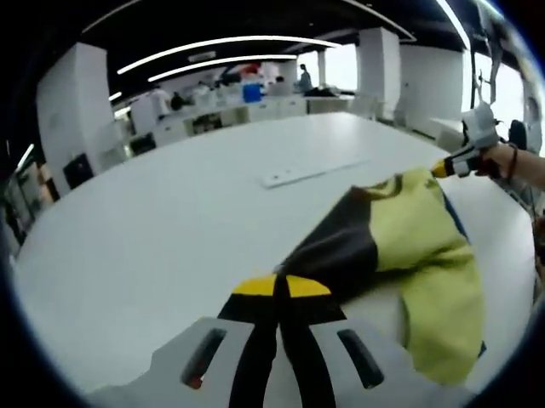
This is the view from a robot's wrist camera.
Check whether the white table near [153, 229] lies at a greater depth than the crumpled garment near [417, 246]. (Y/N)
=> Y.
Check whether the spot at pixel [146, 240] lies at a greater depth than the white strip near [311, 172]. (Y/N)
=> N.
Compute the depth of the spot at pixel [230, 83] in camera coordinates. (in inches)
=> Roughly 183.4in.
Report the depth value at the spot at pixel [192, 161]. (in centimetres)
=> Roughly 48.0cm.
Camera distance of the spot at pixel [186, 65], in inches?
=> Roughly 163.2in.
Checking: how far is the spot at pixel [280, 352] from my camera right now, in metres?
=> Roughly 0.113m.
